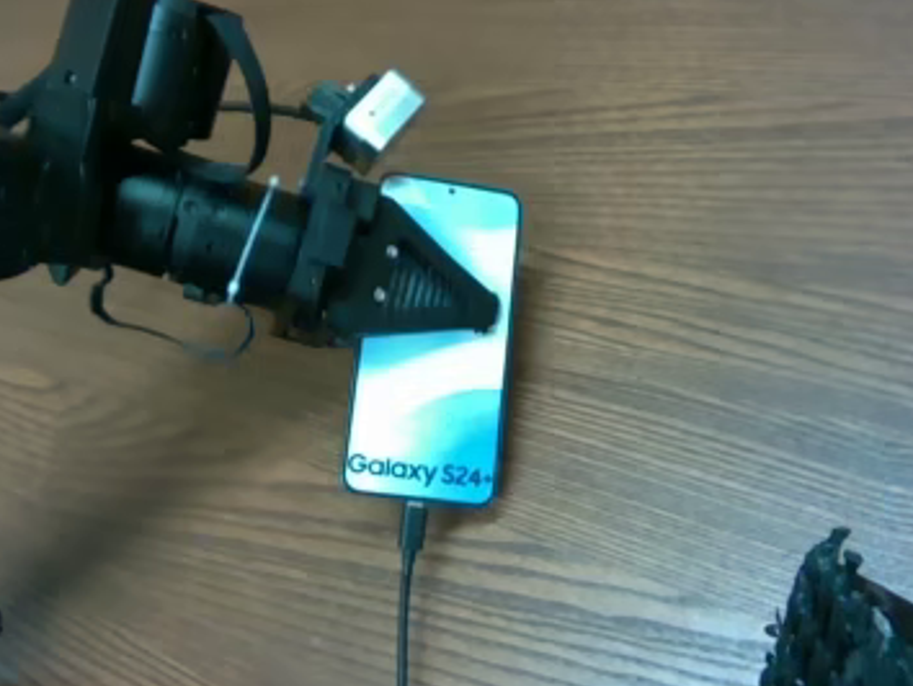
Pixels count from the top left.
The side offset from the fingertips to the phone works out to 2 centimetres right.
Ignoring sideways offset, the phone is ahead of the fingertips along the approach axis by 28 centimetres.
